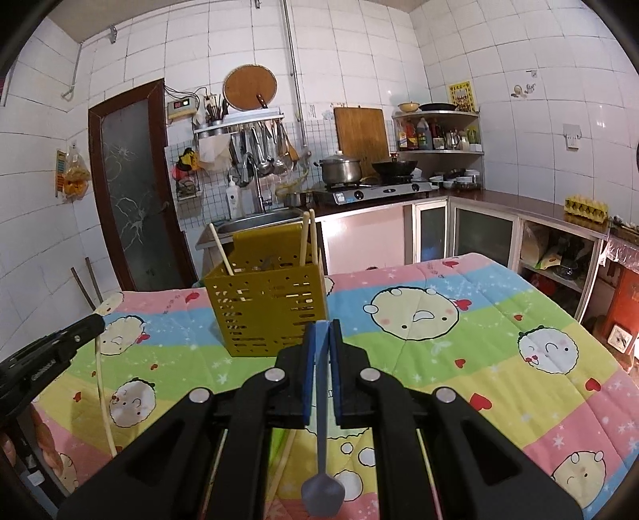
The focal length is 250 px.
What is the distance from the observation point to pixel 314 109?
4.987 ft

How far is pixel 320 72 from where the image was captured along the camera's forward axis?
1.434m

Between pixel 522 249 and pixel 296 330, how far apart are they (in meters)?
1.369

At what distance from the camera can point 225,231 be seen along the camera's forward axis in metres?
1.261

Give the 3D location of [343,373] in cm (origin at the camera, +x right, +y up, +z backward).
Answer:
(0.8, -3.9, -8.1)

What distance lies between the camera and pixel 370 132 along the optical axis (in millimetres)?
1698

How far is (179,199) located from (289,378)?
4.938 feet

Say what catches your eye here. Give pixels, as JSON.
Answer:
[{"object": "spoon", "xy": [321, 492]}]

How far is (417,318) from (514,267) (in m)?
1.190

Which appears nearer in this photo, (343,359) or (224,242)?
(343,359)

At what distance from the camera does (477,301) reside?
13.63 inches

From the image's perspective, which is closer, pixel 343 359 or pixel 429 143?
pixel 343 359

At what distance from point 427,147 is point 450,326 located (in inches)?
72.19

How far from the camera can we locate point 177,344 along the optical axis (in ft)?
1.168

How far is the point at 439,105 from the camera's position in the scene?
4.805 ft

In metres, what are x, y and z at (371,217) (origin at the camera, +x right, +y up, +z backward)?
(0.286, 0.254, -1.350)

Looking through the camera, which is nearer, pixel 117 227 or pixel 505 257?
pixel 505 257

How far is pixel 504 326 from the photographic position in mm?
273
